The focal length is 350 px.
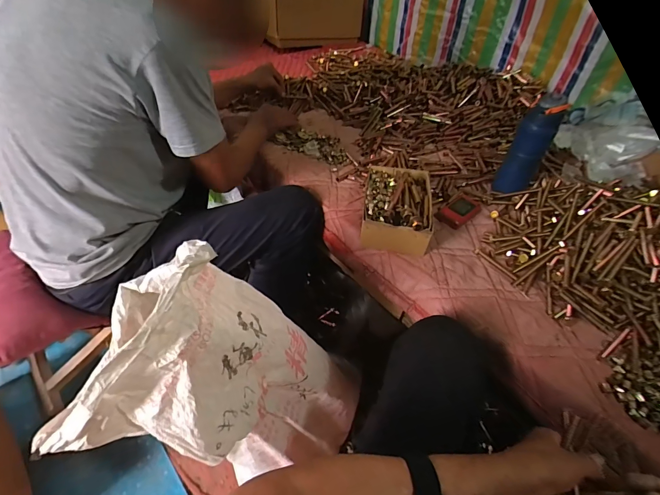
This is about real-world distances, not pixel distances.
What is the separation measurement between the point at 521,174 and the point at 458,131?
0.286 m

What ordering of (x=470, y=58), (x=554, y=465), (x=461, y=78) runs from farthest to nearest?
(x=470, y=58) > (x=461, y=78) > (x=554, y=465)

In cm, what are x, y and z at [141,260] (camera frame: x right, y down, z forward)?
(-35.3, 2.4, 65.6)

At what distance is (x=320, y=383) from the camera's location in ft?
2.208

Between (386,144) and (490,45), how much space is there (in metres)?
0.608

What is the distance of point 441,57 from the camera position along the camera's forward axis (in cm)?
133.3

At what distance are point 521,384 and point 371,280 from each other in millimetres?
306

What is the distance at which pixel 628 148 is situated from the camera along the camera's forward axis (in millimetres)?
810

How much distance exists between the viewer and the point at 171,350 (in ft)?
1.255

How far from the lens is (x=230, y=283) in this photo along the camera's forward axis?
0.531 m

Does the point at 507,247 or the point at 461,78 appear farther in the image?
the point at 461,78

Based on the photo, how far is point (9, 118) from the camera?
0.483 m

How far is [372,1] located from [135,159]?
4.303ft

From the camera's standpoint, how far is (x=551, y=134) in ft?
2.362

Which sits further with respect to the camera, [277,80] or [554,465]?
[277,80]

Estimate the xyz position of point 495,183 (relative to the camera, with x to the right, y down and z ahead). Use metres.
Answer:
(0.402, -0.155, 0.855)

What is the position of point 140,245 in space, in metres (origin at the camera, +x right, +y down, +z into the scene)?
(-0.354, -0.003, 0.656)

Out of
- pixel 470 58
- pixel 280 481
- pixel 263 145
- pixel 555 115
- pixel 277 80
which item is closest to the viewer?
pixel 280 481

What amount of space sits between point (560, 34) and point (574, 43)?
0.050 m

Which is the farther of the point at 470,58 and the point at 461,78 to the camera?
the point at 470,58

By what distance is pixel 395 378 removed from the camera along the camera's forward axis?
555 mm

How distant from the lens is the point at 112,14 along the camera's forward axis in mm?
462

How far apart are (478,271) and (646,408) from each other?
309 mm
